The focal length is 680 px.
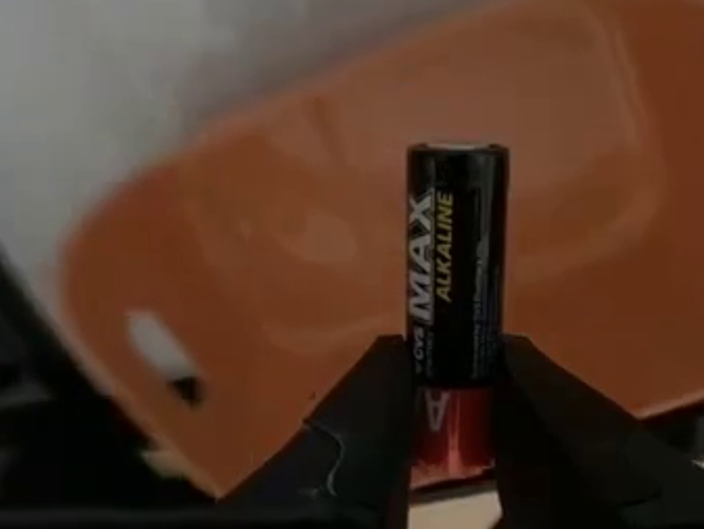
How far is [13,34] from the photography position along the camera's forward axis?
18.2 centimetres

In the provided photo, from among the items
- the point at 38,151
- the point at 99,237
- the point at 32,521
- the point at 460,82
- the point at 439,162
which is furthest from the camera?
the point at 38,151

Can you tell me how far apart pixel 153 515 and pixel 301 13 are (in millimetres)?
157

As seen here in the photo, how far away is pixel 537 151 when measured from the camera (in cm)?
18.6

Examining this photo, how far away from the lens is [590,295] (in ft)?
0.614

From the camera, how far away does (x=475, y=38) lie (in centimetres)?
17.2

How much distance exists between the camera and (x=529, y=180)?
7.51 inches

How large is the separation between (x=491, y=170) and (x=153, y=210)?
0.105 metres

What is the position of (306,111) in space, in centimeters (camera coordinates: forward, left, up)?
(18.2, 1.2, 4.1)

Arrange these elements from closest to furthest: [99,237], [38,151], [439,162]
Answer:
[439,162], [99,237], [38,151]

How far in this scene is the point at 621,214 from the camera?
0.623 feet

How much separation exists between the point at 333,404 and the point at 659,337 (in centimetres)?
12.1

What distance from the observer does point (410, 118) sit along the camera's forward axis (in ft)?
0.601

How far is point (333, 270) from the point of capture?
200 mm

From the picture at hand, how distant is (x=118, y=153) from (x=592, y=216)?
0.455 feet

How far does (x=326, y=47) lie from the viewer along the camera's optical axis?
0.178m

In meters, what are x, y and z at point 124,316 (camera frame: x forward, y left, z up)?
(0.169, 0.055, -0.013)

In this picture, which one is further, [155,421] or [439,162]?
[155,421]

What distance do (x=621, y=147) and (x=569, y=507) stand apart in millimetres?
139

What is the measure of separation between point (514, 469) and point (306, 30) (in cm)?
12.9

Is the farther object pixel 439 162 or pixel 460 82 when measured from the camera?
pixel 460 82

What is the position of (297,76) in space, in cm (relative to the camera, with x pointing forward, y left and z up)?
(18.2, 1.4, 5.1)
